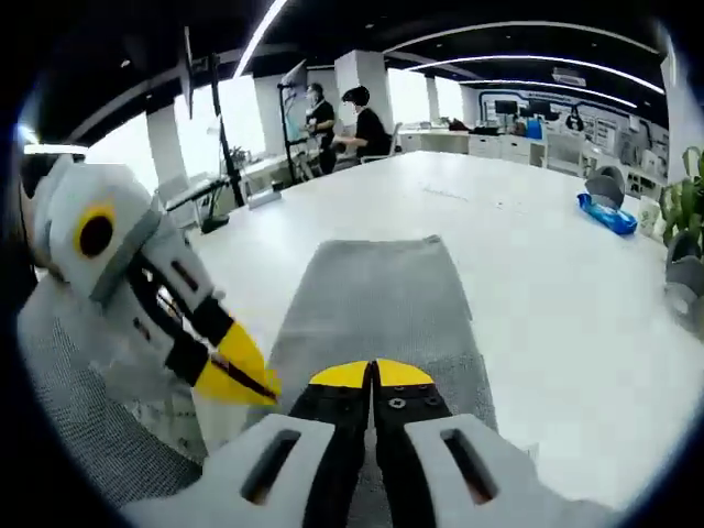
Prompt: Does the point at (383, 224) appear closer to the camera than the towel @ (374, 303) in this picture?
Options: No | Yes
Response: No

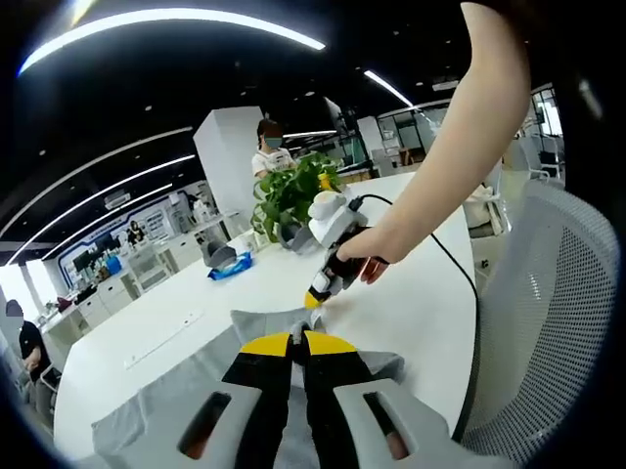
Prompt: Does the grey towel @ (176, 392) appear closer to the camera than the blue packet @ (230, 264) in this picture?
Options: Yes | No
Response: Yes

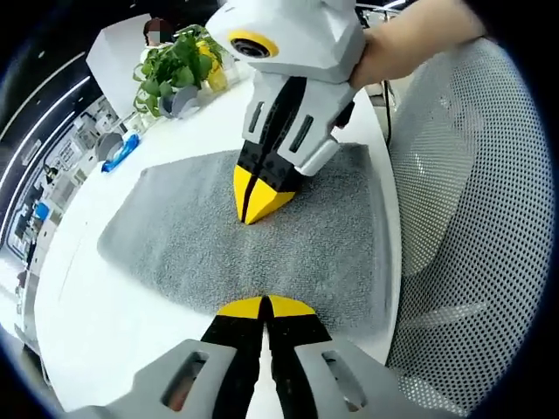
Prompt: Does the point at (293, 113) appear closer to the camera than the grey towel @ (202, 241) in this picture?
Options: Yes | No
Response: Yes

